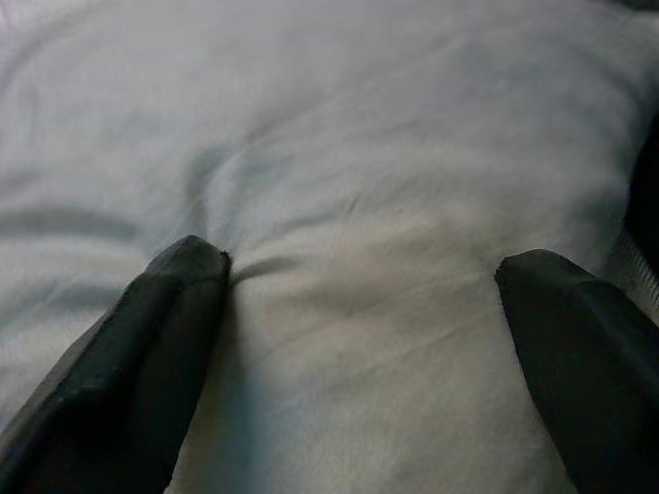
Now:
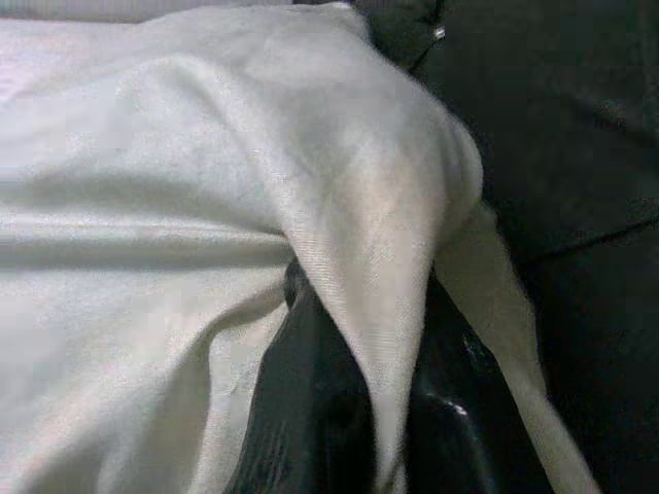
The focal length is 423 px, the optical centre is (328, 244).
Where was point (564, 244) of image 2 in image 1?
out of view
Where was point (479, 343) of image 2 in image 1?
on the gripper
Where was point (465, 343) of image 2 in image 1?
on the gripper
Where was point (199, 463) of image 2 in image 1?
out of view
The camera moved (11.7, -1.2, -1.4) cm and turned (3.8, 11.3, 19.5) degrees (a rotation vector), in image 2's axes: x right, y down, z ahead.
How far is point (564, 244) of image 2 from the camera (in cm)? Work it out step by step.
In image 1: out of view, so can't triangulate
Depth ≈ 21.5 cm
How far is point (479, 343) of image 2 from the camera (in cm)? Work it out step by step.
In image 1: it moves with the camera, so can't triangulate
Depth ≈ 6.2 cm
